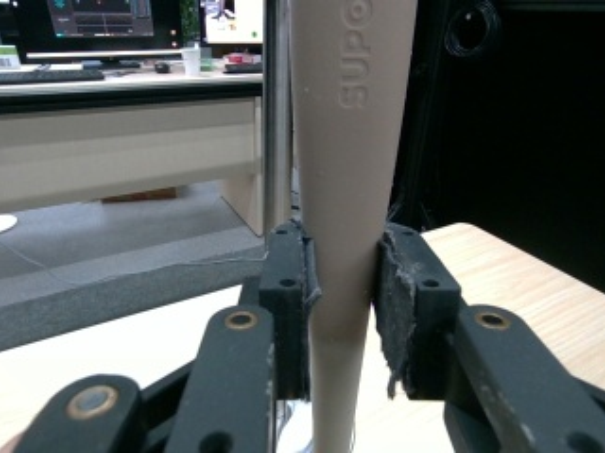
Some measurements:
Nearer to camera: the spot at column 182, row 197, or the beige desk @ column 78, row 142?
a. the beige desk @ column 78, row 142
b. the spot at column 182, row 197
a.
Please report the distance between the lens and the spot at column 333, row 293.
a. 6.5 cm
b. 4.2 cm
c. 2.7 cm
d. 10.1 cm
d.
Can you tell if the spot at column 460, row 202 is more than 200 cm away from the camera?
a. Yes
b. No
b.
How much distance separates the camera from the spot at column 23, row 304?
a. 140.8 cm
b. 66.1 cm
a.
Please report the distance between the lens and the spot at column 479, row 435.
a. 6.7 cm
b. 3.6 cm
a.
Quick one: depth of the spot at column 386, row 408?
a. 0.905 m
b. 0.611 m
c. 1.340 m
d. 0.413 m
d.
